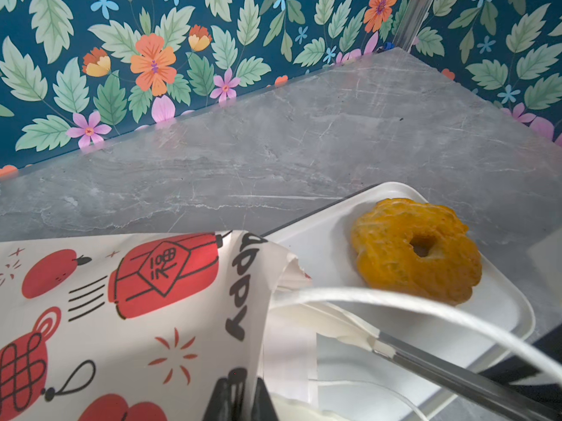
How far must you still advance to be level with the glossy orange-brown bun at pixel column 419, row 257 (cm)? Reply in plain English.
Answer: Something like 20.5 centimeters.
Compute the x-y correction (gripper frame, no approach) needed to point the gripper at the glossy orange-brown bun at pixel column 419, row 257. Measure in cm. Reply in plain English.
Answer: In the gripper frame, pointing the fingers straight at the glossy orange-brown bun at pixel column 419, row 257 calls for a shift of 19.8 centimeters right and 7.6 centimeters down.
